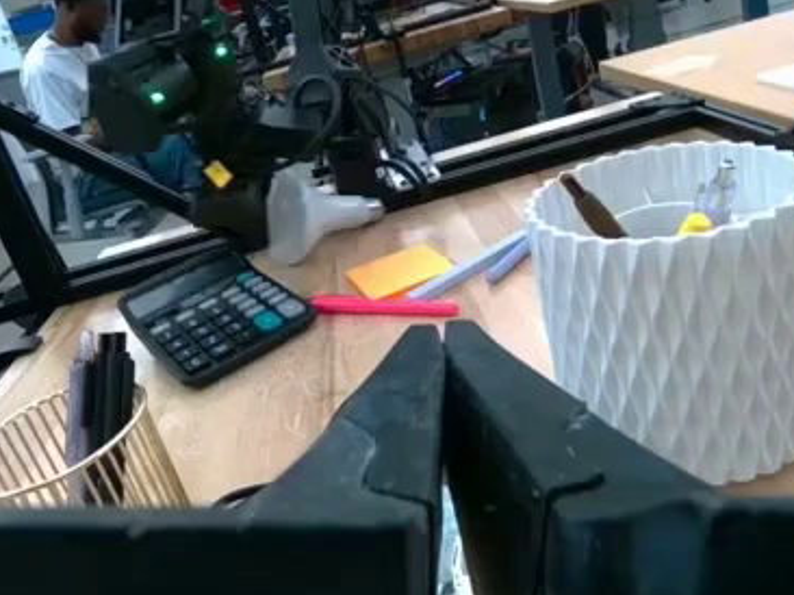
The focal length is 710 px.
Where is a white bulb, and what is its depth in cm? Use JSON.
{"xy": [309, 209], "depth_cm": 68.7}
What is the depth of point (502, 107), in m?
2.81
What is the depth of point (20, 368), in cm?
63.0
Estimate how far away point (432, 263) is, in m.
0.59
